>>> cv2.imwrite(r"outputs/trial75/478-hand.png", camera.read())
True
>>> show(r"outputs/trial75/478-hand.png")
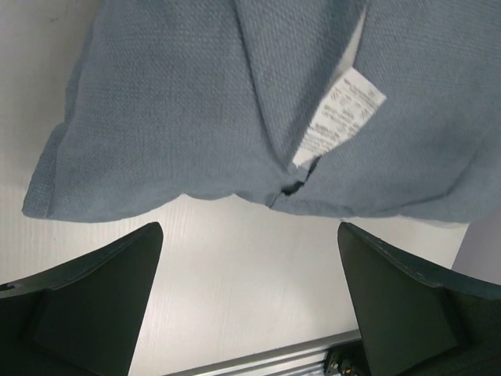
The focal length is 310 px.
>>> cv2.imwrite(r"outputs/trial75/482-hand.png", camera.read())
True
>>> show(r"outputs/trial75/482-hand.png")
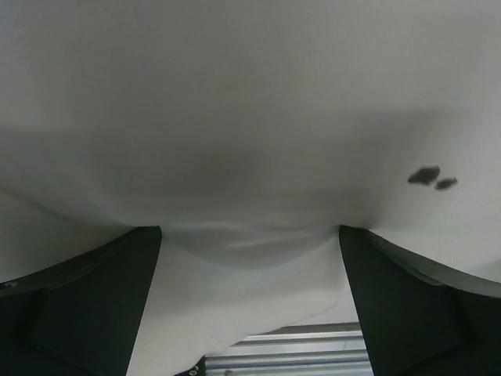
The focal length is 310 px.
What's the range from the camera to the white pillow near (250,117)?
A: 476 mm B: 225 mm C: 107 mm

C

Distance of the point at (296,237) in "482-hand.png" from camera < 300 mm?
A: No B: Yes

B

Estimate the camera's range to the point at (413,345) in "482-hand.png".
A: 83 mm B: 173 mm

A

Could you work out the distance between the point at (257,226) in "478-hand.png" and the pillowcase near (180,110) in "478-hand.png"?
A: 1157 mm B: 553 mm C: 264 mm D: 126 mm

C

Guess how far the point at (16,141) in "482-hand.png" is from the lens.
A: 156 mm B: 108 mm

B

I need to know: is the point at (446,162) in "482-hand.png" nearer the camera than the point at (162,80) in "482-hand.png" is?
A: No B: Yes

A

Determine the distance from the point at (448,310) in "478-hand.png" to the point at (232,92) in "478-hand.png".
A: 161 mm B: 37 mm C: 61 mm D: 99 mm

A

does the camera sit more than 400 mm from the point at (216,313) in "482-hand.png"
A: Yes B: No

B

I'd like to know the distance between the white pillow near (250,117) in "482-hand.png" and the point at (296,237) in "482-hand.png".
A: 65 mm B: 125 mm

A

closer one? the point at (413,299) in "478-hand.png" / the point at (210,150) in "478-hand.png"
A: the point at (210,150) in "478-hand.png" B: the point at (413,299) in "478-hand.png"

B

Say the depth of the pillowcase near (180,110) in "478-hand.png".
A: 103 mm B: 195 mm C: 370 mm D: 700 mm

B

